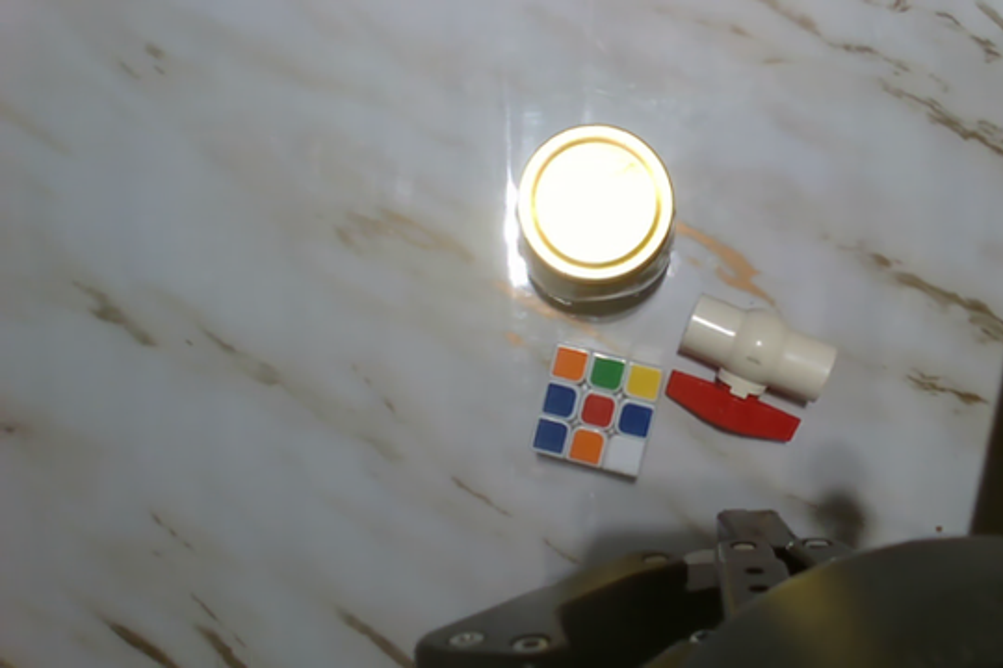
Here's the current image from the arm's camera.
Quick one: depth of the gold-lidded jar? Give it in metres. A rough figure will do. Tell me briefly.

Roughly 0.38 m from the viewpoint.

Please work out how wide the colour cube is. Give it in metres. A rough figure will do. Tell me briefly.

0.05 m wide.

Would a ruler show the gold-lidded jar as wider than 0.1 m? Answer yes or no.

No.

Where along the depth axis is the colour cube, counting from the camera? Give it in metres. A rough figure will do. Tell me briefly.

0.41 m from the camera.

